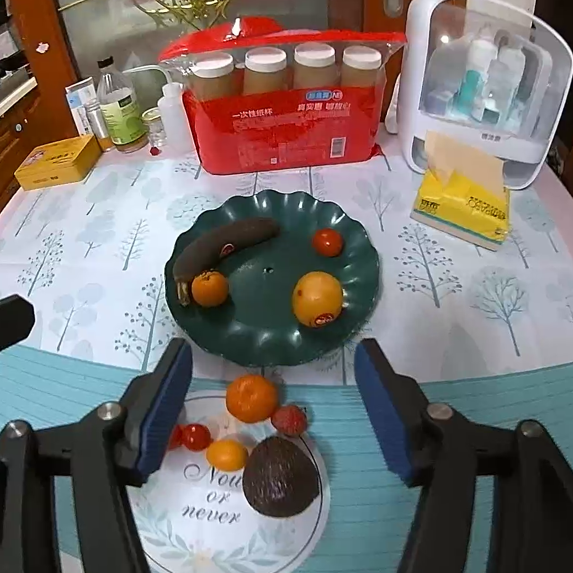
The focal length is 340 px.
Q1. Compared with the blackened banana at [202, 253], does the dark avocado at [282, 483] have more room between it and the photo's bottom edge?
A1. No.

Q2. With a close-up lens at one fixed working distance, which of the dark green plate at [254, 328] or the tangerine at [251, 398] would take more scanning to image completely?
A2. The dark green plate.

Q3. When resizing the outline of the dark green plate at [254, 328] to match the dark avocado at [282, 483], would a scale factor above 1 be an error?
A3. Yes.

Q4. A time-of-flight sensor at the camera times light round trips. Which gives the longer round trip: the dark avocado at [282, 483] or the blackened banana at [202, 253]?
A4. The blackened banana.

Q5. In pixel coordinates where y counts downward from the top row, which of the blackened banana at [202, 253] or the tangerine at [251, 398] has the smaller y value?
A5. The blackened banana.

